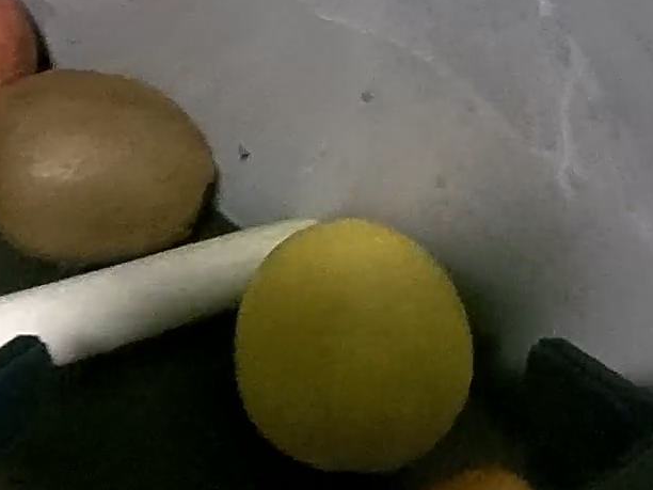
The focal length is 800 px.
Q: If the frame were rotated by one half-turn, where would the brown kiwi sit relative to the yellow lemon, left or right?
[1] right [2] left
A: 1
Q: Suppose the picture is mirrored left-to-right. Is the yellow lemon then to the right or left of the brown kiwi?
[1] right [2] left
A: 2
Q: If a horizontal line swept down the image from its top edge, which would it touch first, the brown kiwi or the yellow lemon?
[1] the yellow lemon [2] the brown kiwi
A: 2
